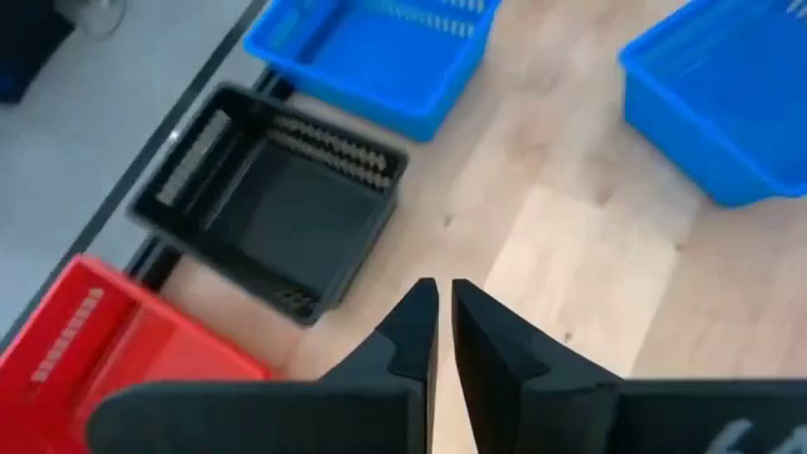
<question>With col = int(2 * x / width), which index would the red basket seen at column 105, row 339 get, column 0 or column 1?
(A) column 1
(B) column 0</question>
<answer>(B) column 0</answer>
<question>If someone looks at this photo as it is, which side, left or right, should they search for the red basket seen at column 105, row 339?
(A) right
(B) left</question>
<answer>(B) left</answer>
